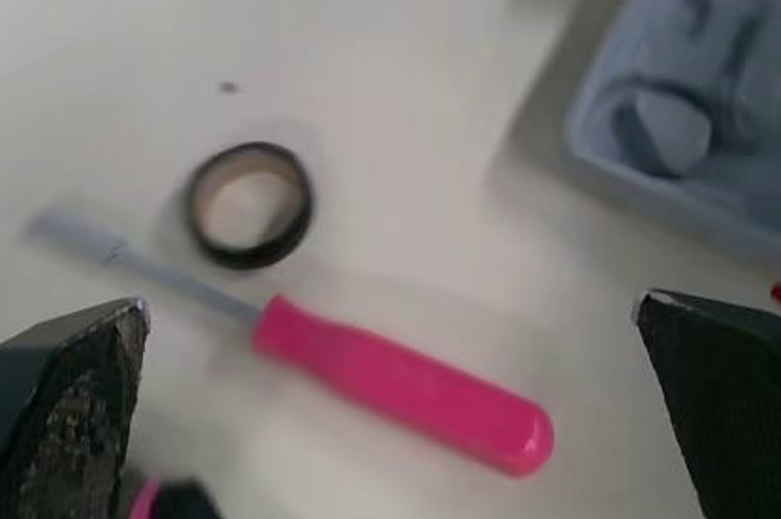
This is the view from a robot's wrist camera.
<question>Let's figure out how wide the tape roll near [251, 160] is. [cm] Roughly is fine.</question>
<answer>4 cm</answer>
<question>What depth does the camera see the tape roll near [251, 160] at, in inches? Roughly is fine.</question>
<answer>9 in</answer>
